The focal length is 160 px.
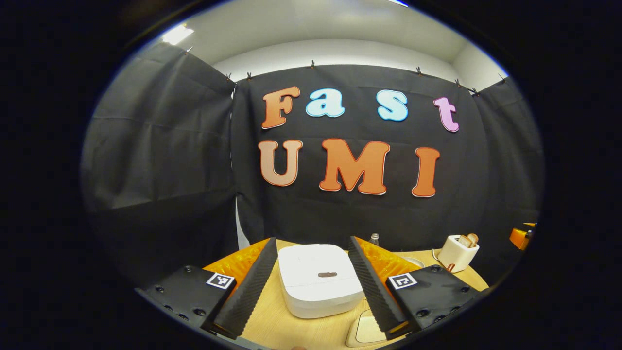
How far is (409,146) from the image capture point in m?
0.70

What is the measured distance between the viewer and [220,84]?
806 millimetres

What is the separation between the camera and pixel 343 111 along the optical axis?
2.591 feet

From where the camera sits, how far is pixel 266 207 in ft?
3.40

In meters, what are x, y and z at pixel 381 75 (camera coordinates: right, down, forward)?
(0.444, -0.727, 0.702)

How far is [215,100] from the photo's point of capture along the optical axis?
821 mm

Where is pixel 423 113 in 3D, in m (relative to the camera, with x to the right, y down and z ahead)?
(0.647, -0.416, 0.655)

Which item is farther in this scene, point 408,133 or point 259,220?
point 259,220

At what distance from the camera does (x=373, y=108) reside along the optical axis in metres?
0.74

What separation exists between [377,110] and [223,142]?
1010 millimetres

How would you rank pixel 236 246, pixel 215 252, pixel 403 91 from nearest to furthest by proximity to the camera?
pixel 403 91
pixel 215 252
pixel 236 246

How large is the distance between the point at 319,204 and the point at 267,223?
473mm

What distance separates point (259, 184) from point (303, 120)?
22.12 inches

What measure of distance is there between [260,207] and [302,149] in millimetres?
574

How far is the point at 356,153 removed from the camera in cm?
78.0

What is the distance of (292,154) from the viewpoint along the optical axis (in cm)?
88.2

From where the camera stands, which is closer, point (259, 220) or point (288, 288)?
point (288, 288)
